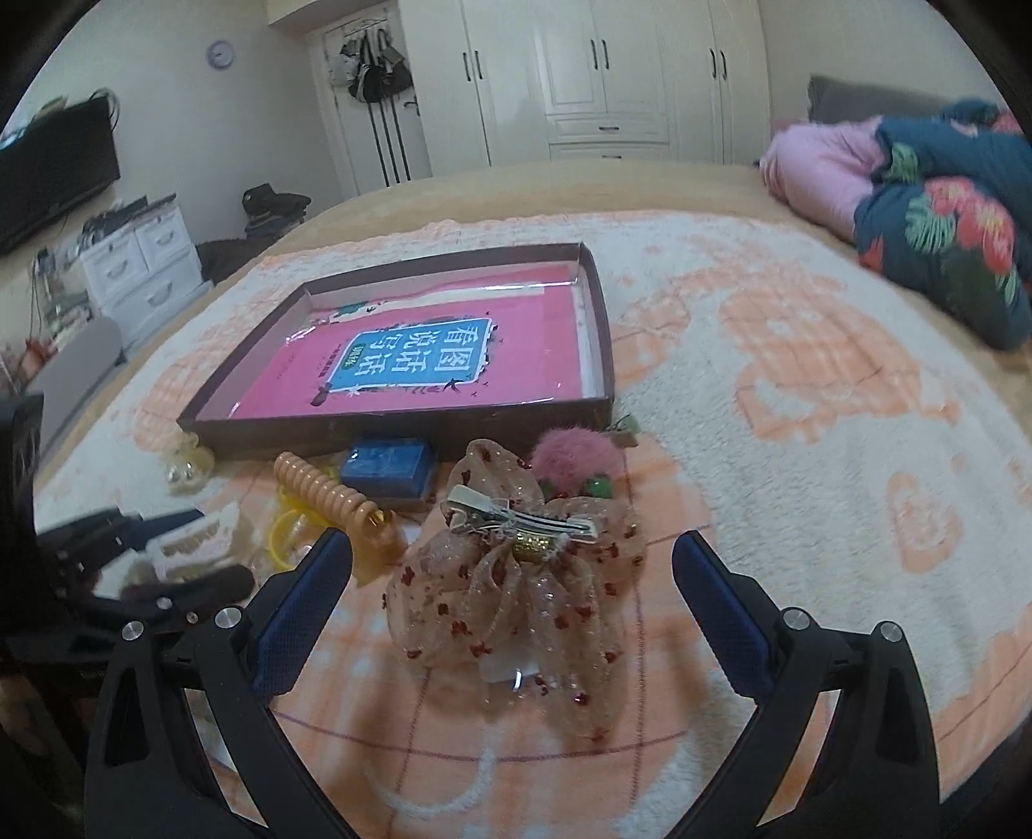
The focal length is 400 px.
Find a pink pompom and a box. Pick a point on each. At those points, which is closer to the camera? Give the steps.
Pink pompom: pixel (567, 455), depth ≈ 16.1 cm
Box: pixel (446, 350), depth ≈ 28.5 cm
Compare the depths: 16.1 < 28.5
Closer: pink pompom
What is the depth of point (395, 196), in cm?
111.2
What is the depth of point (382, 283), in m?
0.38
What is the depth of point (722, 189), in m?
0.77
